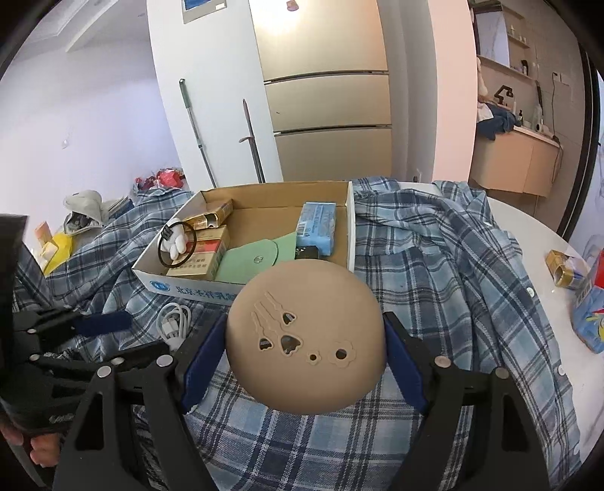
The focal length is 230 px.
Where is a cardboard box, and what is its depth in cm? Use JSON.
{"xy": [267, 210], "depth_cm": 34.0}
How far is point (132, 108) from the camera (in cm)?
197.2
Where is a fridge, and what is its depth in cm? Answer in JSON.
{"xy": [351, 145], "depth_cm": 92.7}
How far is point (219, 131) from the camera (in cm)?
141.2
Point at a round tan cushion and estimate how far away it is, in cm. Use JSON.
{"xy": [307, 343], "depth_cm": 9.8}
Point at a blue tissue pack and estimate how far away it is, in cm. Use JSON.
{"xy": [315, 227], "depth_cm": 25.4}
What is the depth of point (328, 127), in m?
0.896
